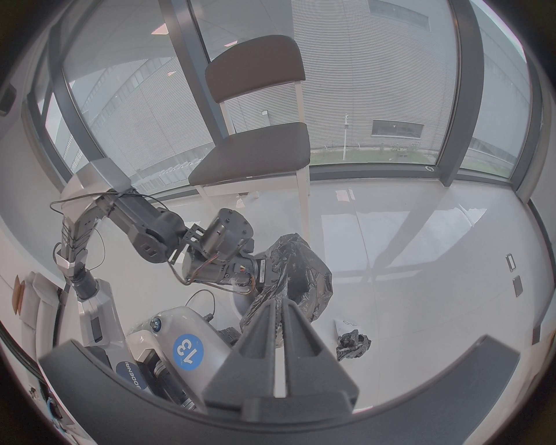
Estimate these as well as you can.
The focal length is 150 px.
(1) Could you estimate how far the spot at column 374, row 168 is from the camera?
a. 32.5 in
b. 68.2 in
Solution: a
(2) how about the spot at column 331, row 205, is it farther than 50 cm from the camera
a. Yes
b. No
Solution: a
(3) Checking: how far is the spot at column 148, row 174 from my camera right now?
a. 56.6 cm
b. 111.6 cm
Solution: b
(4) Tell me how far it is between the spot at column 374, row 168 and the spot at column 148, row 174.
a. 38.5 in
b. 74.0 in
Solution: b
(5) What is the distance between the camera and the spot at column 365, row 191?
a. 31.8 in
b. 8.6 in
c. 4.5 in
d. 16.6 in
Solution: a
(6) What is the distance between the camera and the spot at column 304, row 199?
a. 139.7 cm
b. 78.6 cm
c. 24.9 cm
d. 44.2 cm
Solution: d
